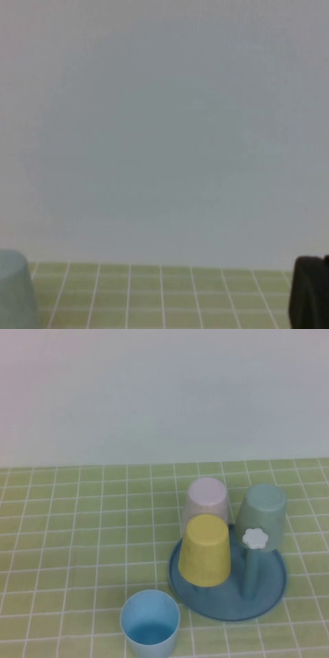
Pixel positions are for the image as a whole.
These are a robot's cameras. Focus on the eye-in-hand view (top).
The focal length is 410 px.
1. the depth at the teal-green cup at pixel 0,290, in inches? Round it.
15
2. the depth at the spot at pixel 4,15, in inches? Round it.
21
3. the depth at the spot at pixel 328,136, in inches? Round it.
24
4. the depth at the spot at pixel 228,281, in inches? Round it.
26
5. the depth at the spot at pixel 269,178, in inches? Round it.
25
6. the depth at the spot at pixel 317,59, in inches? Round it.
22
